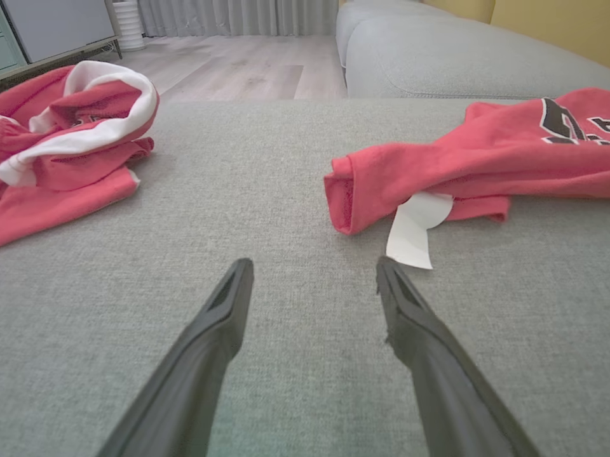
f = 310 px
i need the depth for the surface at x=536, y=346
Maybe 12.8 centimeters.

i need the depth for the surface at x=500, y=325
Maybe 13.5 centimeters.

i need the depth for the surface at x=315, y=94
Maybe 165.9 centimeters.

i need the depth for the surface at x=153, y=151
Maybe 27.5 centimeters.

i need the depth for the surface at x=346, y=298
Maybe 15.0 centimeters.

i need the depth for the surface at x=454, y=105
Maybe 34.4 centimeters.

